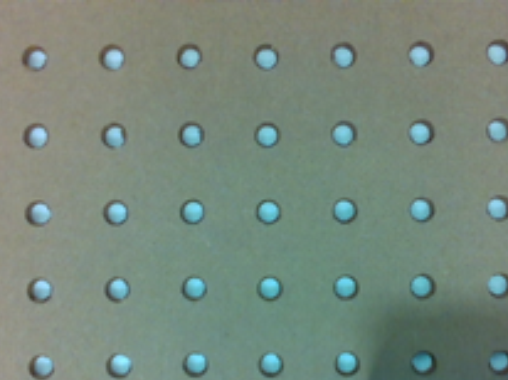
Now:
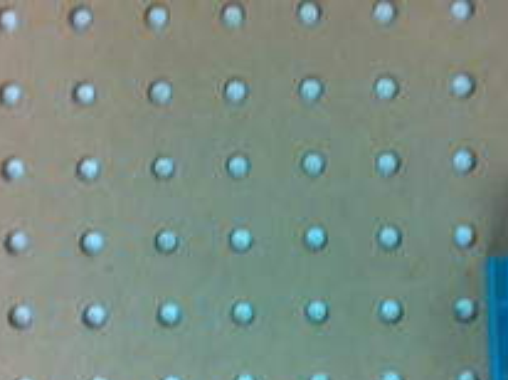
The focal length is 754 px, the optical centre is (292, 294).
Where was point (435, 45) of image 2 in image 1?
[315, 171]
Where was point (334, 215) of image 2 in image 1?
[213, 341]
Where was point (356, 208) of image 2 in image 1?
[236, 334]
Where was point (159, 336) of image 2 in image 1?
out of view
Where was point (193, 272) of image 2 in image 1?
out of view
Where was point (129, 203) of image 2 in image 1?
[1, 327]
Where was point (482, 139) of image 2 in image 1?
[363, 265]
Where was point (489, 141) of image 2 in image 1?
[371, 268]
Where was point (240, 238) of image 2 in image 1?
[117, 363]
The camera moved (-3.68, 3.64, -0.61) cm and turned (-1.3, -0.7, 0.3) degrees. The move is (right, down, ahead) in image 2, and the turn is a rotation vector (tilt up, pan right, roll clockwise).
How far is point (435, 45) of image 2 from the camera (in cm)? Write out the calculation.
Same point in image 1: (315, 171)
Lens distortion: small
With the camera's turn undone = (315, 171) rotated by (1.3, 0.7, -0.3) degrees = (324, 153)
Shift in x = 324 - 435 = -111 px
Pixels from centre = 324 - 292 = 32 px
Depth = (focal length * move right - pixels from centre * move ahead) / shift = (754 * (-3.68) - 32 * (-0.61)) / (-111) = (-2774.72 - (-19.52)) / (-111) = -2755.2 / (-111) = 24.8 cm
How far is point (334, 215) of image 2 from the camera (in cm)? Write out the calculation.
Same point in image 1: (213, 341)
Lens distortion: small
With the camera's turn undone = (213, 341) rotated by (1.3, 0.7, -0.3) degrees = (223, 324)
Shift in x = 223 - 334 = -111 px
Pixels from centre = 223 - 292 = -69 px
Depth = (focal length * move right - pixels from centre * move ahead) / shift = (754 * (-3.68) - (-69) * (-0.61)) / (-111) = (-2774.72 - 42.09) / (-111) = -2816.81 / (-111) = 25.4 cm
